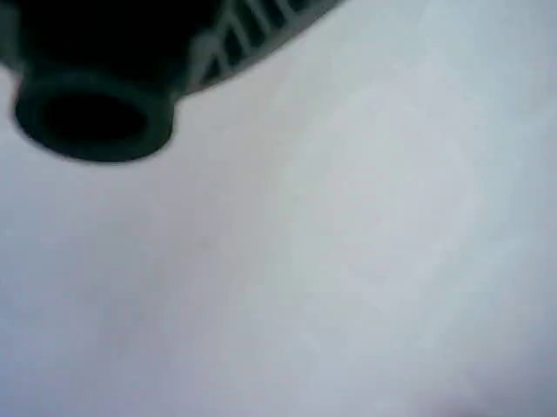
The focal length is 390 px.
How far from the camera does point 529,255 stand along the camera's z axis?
0.25 meters

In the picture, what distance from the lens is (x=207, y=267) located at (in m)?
0.26

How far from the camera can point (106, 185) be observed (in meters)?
0.27

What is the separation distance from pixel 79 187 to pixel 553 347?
319 millimetres

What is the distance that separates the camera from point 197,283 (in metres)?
0.26

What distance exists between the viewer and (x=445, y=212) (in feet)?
0.84

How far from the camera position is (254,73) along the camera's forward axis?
282mm

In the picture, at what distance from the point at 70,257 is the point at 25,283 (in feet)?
0.11

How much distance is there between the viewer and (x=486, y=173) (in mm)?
259

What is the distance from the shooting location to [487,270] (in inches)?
9.71

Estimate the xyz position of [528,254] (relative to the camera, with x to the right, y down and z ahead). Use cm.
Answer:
(15.9, 3.2, 24.7)

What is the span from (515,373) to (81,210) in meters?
0.29

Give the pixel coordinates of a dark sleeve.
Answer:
(88, 117)

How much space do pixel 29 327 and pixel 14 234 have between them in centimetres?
6.4

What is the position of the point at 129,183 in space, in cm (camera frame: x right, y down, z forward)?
(-9.9, -1.3, 27.3)
